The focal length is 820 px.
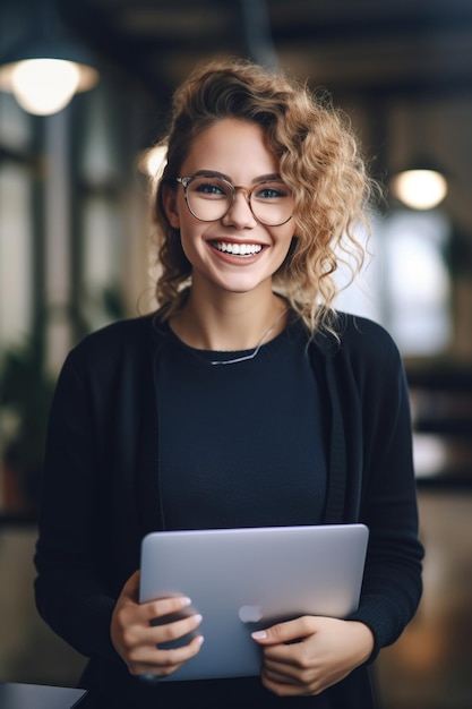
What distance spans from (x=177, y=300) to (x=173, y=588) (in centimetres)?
55

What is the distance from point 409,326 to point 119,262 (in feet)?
11.0

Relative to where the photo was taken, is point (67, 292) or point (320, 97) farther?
point (67, 292)

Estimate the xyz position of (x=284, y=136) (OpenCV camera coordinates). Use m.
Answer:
(0.08, -0.34, 1.28)

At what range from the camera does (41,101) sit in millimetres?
3209

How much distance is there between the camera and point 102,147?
722 centimetres

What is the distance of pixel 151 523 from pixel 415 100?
27.6 ft

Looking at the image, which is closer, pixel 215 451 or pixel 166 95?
pixel 215 451

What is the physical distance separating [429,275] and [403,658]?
639 centimetres

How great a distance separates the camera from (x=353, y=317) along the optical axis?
4.69ft

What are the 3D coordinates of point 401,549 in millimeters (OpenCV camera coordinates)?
(273, 322, 1354)

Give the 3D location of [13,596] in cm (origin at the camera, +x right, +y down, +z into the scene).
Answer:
(-88, 96, 325)

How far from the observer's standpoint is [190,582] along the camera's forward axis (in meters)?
1.11

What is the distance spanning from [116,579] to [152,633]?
0.83 feet

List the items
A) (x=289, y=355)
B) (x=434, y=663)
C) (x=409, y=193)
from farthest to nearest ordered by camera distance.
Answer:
(x=409, y=193)
(x=434, y=663)
(x=289, y=355)

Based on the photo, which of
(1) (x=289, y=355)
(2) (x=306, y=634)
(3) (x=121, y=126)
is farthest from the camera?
(3) (x=121, y=126)

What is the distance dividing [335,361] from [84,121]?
19.1 ft

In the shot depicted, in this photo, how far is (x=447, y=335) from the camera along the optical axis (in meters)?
9.03

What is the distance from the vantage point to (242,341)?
141 centimetres

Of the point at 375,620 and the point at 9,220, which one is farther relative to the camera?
the point at 9,220

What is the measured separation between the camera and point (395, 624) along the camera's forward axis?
1273 mm

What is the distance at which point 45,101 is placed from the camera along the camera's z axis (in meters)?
3.21

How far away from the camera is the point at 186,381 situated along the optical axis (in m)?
1.38
